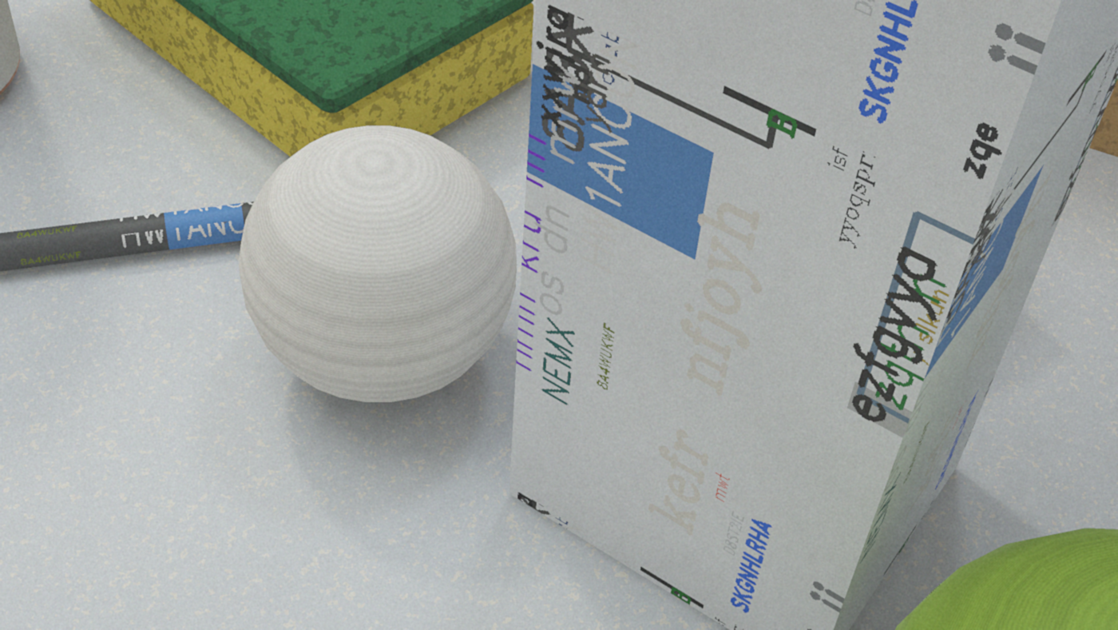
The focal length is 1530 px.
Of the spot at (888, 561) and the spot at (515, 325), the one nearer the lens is the spot at (888, 561).
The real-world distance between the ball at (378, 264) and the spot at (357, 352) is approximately 1.8 centimeters.
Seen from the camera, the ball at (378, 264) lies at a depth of 28.7 centimeters.
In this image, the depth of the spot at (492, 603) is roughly 29.5 centimeters.
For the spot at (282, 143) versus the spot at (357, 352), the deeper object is the spot at (282, 143).
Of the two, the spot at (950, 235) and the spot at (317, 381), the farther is the spot at (317, 381).
